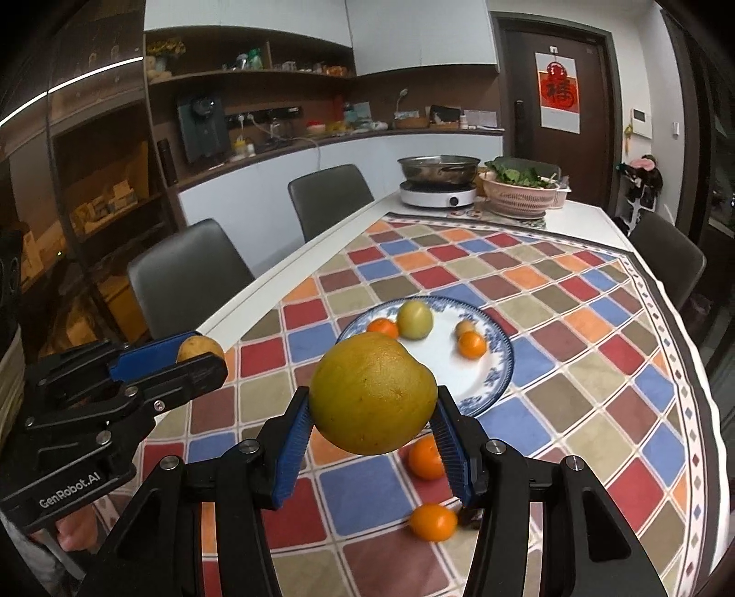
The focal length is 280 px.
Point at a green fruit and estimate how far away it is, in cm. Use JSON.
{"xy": [414, 320], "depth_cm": 34.2}
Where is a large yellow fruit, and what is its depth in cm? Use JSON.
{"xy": [371, 394], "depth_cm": 8.9}
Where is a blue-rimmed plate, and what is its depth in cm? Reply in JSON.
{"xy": [476, 384], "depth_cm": 28.6}
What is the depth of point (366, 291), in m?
0.474
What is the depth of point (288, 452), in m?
0.076
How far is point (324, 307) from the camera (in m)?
0.449
